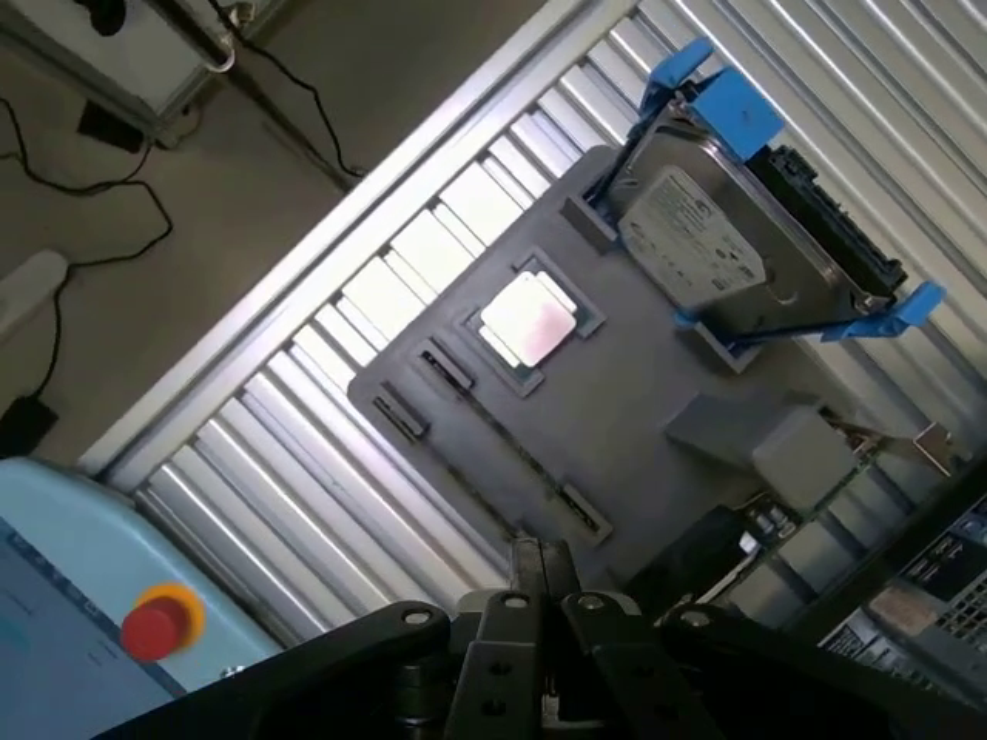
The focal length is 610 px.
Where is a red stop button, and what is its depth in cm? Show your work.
Position in the image: (156, 631)
Edge pixels: (141, 604), (171, 653)
Size in the image = sqrt((171 - 141)**2 + (653 - 604)**2) = 57 px
True size ~ 2.9 cm
Distance = focal length * true size / size in the image = 610 * 2.9 / 57 = 31.0 cm
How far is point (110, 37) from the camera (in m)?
1.034
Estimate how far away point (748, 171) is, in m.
0.197
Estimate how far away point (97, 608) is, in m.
0.321
